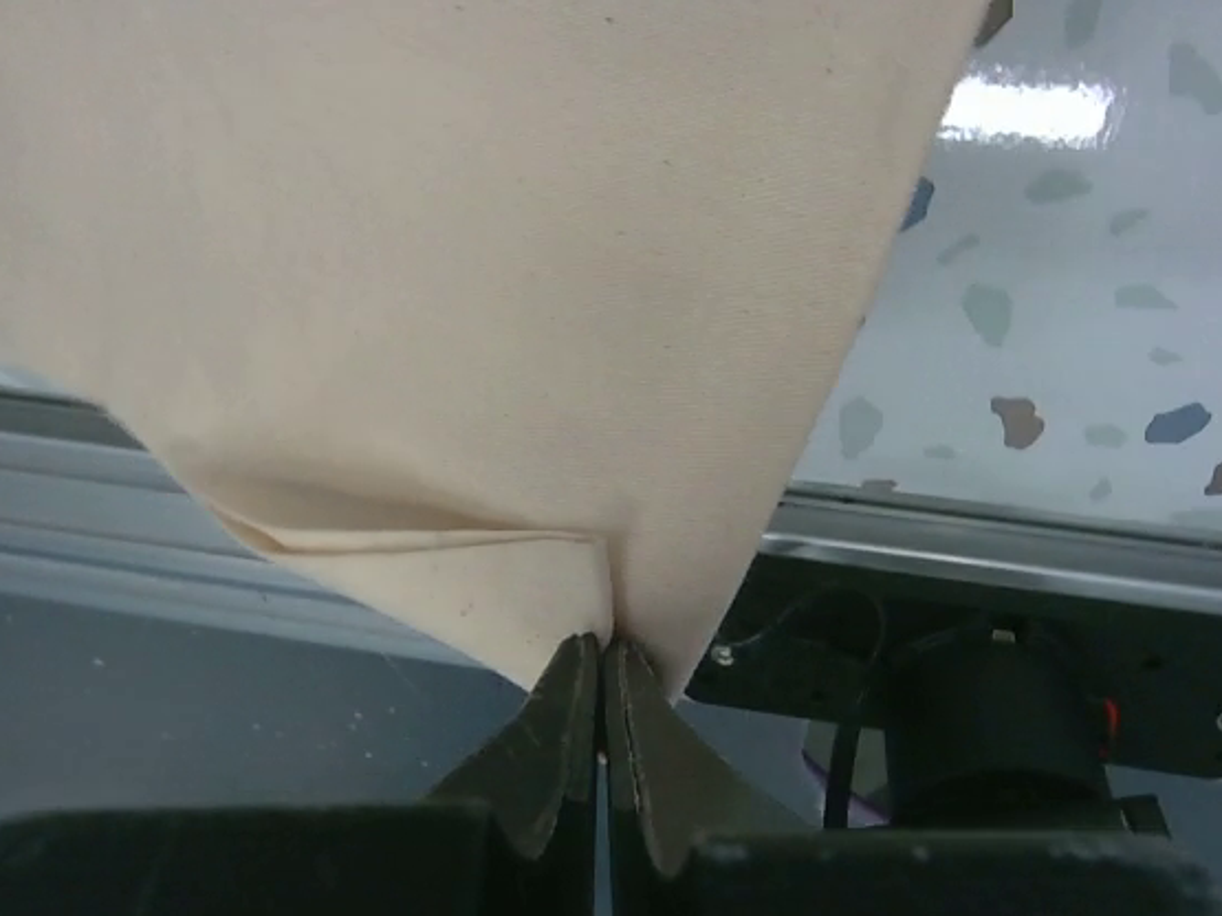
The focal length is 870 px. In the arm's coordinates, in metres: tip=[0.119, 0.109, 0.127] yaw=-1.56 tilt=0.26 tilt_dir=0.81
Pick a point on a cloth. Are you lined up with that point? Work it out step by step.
Cloth: at (476, 296)
Where the gripper would land: (687, 328)
Offset right in the picture: about -0.054 m
Offset up in the picture: about 0.014 m
Picture right, in the arm's axes = (cos(yaw), sin(yaw)) = (cos(-1.56), sin(-1.56)) = (0.011, -1.000)
Picture up, in the arm's axes = (-sin(yaw), cos(yaw)) = (1.000, 0.011)
Move = offset right * picture right + offset up * picture up = -0.054 * (0.011, -1.000) + 0.014 * (1.000, 0.011) = (0.013, 0.054) m
Goal = tip + move = (0.119, 0.109) + (0.013, 0.054) = (0.132, 0.163) m
Length of the move = sqrt(0.013^2 + 0.054^2) = 0.056 m
Lined up (within 0.02 m)? 0.056 >= 0.02, so no
